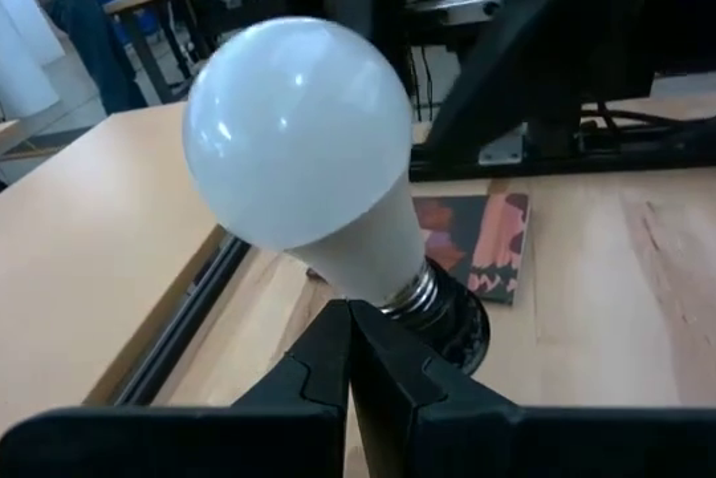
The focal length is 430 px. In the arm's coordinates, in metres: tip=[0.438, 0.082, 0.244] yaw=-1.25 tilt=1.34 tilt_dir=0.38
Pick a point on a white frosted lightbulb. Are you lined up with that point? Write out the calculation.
White frosted lightbulb: pixel (297, 132)
Spot straight below the gripper: (348, 317)
Error right in the picture ≈ 0.000 m
Error up in the picture ≈ 0.005 m
Picture right, in the arm's axes = (cos(yaw), sin(yaw)) = (cos(-1.25), sin(-1.25)) = (0.315, -0.949)
Picture up, in the arm's axes = (-sin(yaw), cos(yaw)) = (0.949, 0.315)
Move = error right × picture right + error up × picture up = 0.000 × (0.315, -0.949) + 0.005 × (0.949, 0.315) = (0.005, 0.002) m
New position = tip + move = (0.438, 0.082) + (0.005, 0.002) = (0.443, 0.084) m
Distance to move = √(0.005² + 0.002²) = 0.005 m
Lined up (within 0.02 m)? 0.005 < 0.02, so yes
